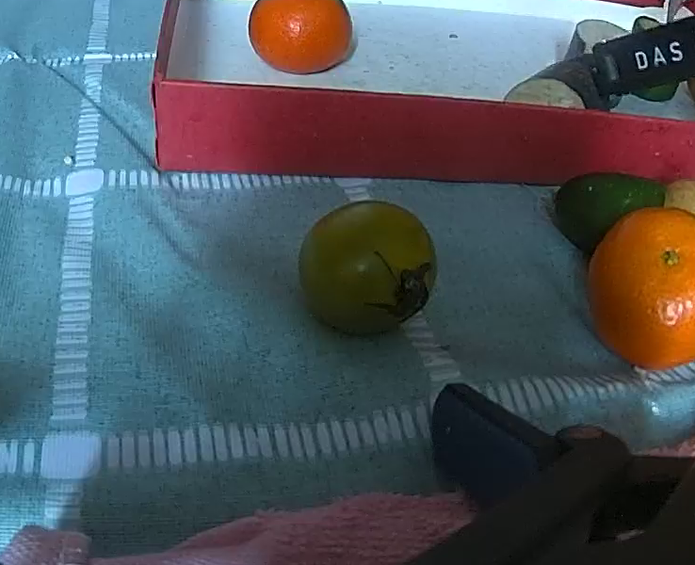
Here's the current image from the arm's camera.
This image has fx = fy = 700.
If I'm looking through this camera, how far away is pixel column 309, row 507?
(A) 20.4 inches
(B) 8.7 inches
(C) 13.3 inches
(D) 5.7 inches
(D)
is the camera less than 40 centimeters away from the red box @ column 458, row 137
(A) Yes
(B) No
(A)
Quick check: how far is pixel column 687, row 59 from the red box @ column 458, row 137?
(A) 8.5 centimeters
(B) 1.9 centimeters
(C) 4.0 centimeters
(A)
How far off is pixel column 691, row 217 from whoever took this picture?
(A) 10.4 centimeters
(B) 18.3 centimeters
(B)
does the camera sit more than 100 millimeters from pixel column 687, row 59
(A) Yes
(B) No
(A)
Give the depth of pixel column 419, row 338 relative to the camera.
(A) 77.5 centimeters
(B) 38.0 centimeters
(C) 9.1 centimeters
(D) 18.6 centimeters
(D)
